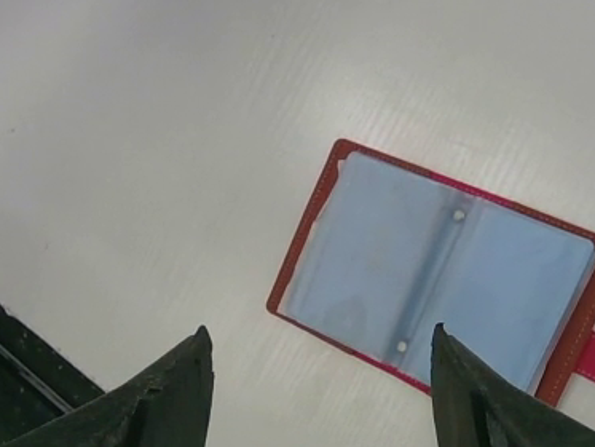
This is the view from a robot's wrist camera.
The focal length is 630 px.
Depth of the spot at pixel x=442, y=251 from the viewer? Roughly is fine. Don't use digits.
thirty-one centimetres

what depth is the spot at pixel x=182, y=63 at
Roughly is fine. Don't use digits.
forty centimetres

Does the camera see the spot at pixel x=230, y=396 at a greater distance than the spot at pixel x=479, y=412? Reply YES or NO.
YES

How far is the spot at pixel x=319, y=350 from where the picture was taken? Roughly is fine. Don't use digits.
thirty-four centimetres

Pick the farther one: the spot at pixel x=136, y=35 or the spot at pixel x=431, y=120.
the spot at pixel x=136, y=35

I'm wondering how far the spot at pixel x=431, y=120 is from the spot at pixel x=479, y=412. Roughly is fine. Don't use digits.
twenty-five centimetres

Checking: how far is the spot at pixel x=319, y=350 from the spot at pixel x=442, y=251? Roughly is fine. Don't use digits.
nine centimetres

